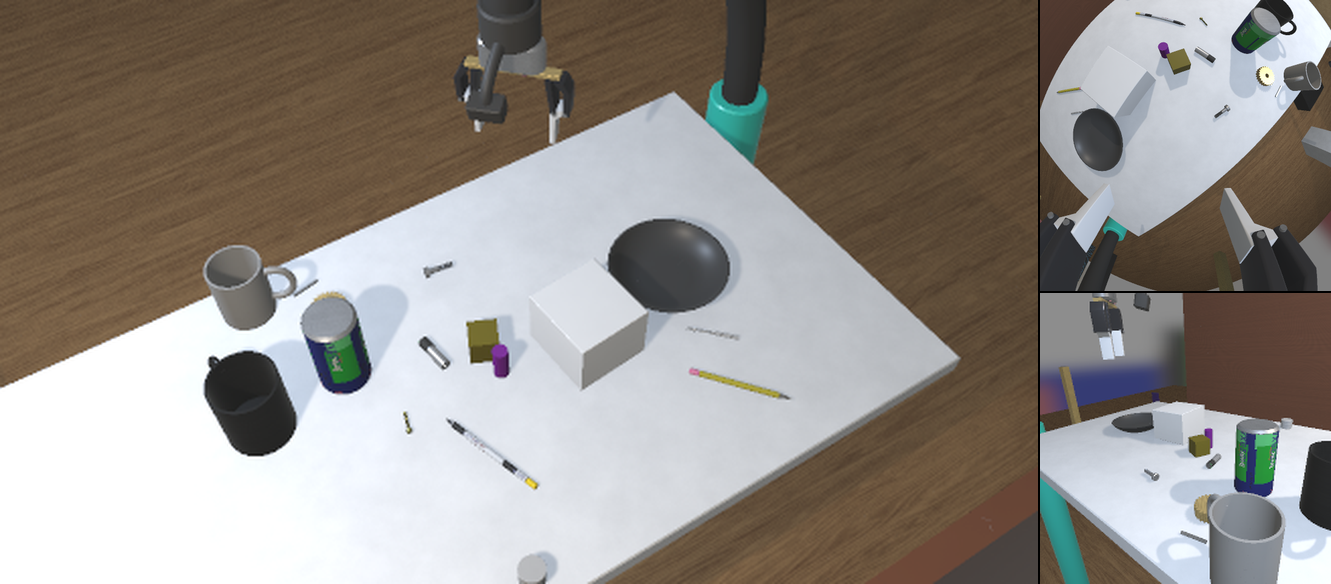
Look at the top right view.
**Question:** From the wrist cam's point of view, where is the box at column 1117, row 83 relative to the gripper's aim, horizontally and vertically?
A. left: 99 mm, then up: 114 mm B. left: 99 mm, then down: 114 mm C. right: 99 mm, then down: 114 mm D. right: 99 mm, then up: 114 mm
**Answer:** A

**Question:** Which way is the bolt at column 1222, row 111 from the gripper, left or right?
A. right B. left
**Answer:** A

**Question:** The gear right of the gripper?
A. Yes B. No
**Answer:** A

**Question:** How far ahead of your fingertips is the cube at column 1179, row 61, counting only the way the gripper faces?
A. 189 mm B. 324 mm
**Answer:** A

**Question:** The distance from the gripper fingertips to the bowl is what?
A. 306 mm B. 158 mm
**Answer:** A

